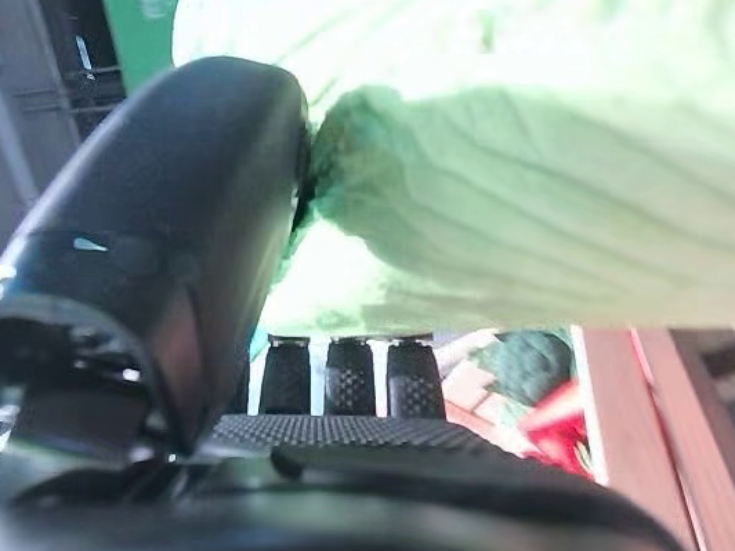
How much more depth does the surface at (562, 339) have than the surface at (670, 508) (centimetres)?

24.7 cm behind.

Find the distance between the surface at (562, 339) and the surface at (28, 466). In centimetres, please.

approx 55.8 cm

How far into the scene is the surface at (28, 466), counting from the camera (centimetres)?

The depth is 4.3 cm.

Find the depth of the surface at (39, 450). In centimetres, please.

Close to 4.4 cm.

Check whether the distance from the camera to the surface at (6, 377) is below 2 cm. Return a boolean.

False

Tell me the distance from the camera to the surface at (18, 330). In centimetres, please.

That's 4.5 cm.

Find the depth of the surface at (33, 401). In centimetres, please.

It's about 4.7 cm away.

